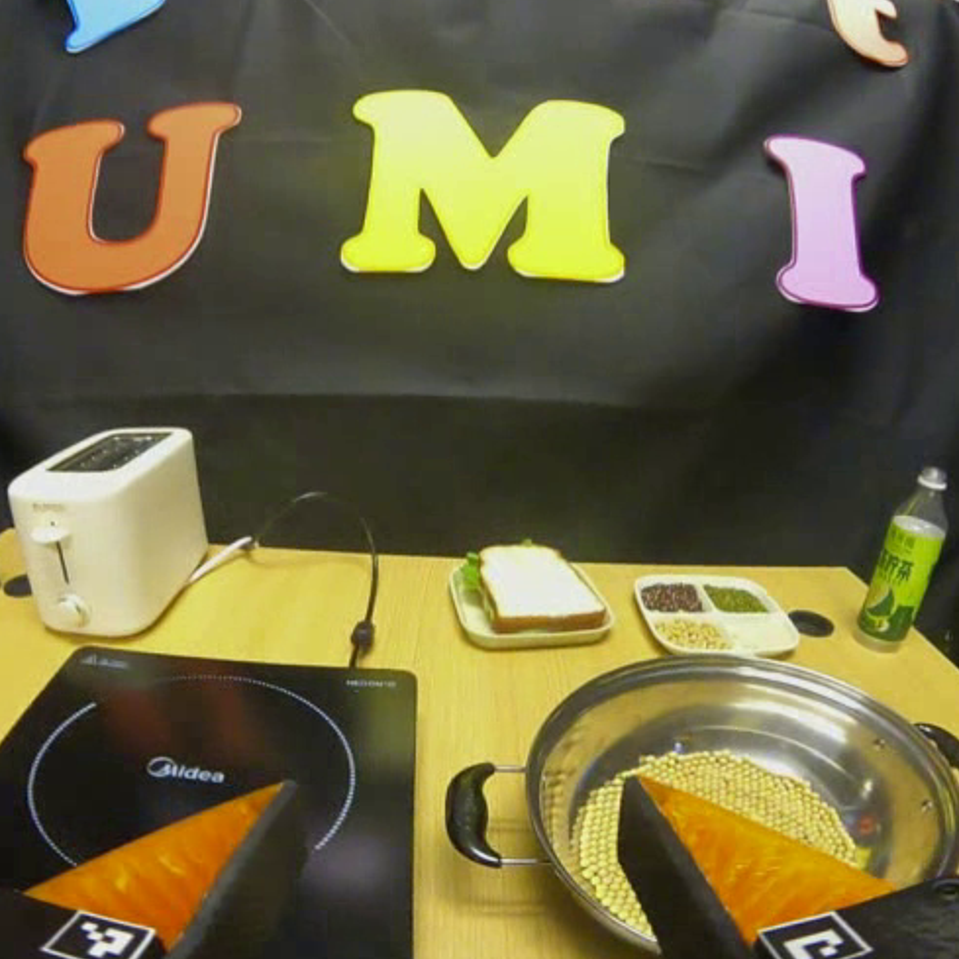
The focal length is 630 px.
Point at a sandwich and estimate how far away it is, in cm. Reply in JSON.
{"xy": [524, 579], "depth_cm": 56.3}
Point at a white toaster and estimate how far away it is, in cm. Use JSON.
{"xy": [104, 501], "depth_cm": 41.8}
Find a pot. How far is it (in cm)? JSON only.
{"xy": [767, 710], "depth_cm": 36.1}
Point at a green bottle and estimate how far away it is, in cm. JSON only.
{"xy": [916, 534], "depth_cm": 44.7}
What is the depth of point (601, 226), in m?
0.632
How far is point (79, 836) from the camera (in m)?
0.223
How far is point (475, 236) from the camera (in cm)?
62.9
